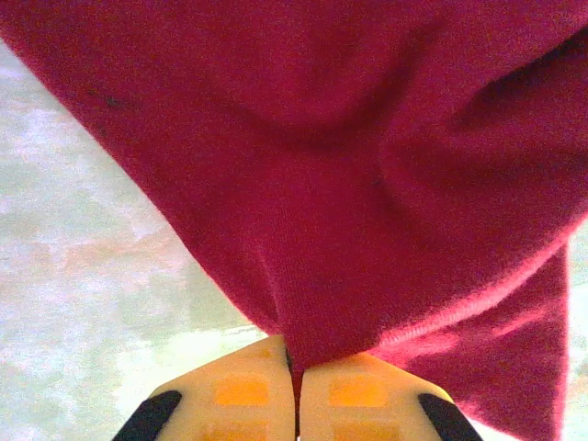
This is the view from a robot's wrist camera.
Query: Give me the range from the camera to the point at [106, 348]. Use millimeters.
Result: approximately 128 millimeters
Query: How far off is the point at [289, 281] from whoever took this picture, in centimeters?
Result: approximately 10.2 centimeters
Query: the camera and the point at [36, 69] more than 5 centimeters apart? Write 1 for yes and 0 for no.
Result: 1
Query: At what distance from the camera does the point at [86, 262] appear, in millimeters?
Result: approximately 123 millimeters
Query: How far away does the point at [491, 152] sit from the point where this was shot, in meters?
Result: approximately 0.118 meters
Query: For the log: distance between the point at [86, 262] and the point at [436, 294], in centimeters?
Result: approximately 11.4 centimeters
